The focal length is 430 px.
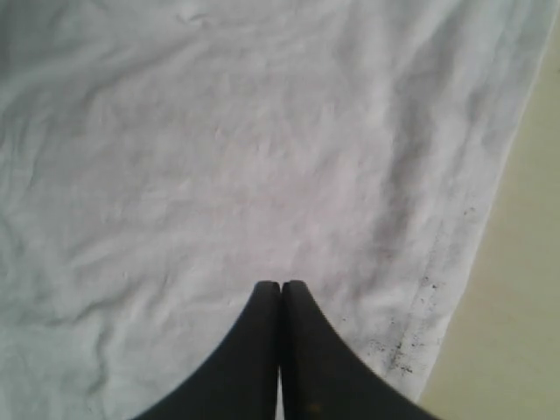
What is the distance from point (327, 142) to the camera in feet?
0.78

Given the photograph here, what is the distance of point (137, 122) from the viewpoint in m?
0.28

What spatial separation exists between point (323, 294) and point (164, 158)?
128 millimetres

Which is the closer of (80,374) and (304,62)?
(304,62)

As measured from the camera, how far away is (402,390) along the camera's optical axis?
0.24m

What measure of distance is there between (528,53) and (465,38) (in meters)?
0.03

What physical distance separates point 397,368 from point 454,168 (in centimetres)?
11.3

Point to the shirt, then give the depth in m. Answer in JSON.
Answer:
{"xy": [385, 227], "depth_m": 0.234}

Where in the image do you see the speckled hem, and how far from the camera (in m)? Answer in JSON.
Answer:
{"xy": [420, 315], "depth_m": 0.233}

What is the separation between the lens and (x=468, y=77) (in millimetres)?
214

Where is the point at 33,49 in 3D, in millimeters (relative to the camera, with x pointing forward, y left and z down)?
(296, 166, -96)

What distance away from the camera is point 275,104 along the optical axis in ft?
0.81

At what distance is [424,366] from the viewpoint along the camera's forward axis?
23.4 cm

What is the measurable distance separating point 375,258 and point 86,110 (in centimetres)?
20.7

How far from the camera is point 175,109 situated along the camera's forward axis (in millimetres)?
266

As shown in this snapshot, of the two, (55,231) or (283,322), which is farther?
(55,231)

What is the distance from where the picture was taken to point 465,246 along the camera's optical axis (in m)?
0.22

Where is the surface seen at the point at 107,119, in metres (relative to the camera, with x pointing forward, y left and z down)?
(0.282, 0.111, -0.047)

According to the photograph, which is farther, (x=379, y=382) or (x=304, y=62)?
(x=304, y=62)
